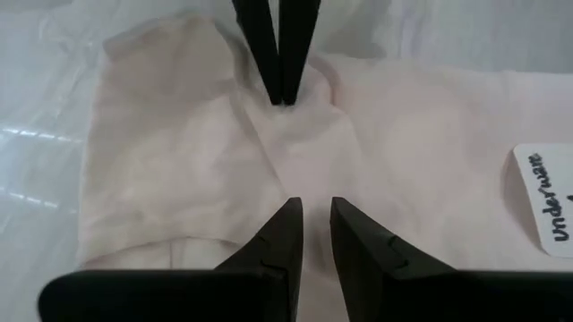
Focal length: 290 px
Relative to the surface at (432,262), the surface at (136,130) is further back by 8 centimetres.
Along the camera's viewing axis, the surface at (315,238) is 12 centimetres out.
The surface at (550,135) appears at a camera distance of 13 centimetres.
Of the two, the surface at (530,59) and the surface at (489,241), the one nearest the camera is the surface at (489,241).
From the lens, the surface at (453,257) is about 13 centimetres away.
